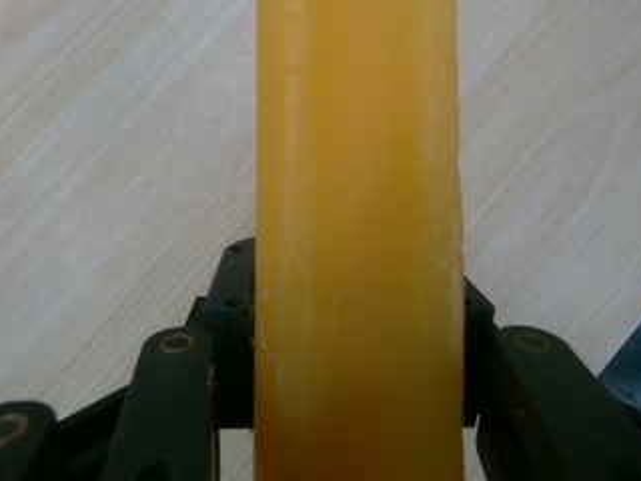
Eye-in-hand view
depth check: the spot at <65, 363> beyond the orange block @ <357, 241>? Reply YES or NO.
YES
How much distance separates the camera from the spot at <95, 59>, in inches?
5.9 inches from the camera.
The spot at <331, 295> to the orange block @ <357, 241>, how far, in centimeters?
roughly 0.9 centimeters
